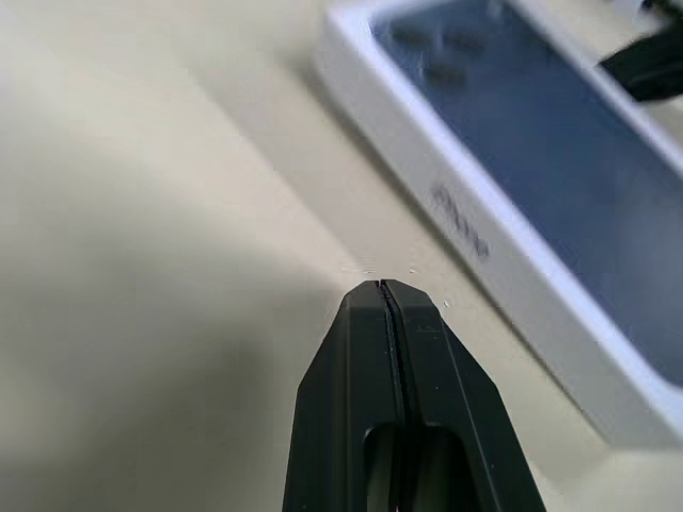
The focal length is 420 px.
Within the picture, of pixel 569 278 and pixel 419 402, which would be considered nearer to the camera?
pixel 419 402

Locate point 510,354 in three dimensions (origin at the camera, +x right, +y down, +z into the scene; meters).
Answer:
(0.047, 0.027, 0.117)

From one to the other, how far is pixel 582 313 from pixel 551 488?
4.4cm

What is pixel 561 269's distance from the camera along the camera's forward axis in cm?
10.6

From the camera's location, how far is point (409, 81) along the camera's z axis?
117mm

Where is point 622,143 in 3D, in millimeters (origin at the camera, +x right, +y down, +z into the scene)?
(89, -37, 133)

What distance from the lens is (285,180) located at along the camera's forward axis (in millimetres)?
124

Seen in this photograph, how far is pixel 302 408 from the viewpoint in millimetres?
63

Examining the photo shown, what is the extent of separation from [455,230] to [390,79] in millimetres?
47

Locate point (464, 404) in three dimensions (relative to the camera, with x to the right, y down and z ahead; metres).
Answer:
(0.017, 0.021, 0.060)

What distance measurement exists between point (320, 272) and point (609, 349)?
7.5 centimetres

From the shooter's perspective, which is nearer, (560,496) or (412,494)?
(412,494)

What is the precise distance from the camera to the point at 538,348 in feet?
0.389

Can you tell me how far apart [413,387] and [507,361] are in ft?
0.214

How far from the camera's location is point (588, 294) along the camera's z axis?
10.6 centimetres

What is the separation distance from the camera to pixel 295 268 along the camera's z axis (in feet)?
0.361

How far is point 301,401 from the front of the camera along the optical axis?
2.50 inches

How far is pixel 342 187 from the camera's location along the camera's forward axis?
0.128 metres

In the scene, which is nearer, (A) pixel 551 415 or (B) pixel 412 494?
(B) pixel 412 494

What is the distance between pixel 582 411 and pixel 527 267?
47mm

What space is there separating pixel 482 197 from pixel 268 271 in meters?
0.059
